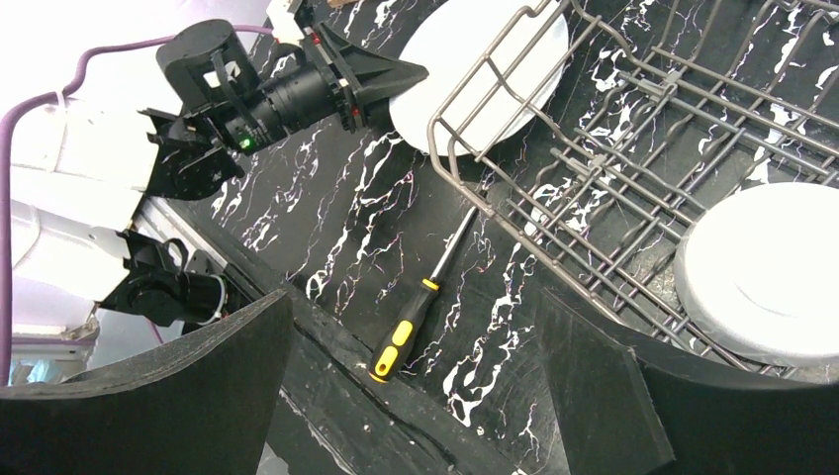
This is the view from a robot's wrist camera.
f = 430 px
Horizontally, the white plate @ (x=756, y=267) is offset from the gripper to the right.
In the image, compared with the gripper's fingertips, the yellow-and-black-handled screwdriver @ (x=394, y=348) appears lower.
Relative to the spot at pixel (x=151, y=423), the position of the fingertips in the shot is higher.
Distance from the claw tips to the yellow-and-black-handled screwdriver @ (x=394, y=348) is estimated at 25 centimeters.
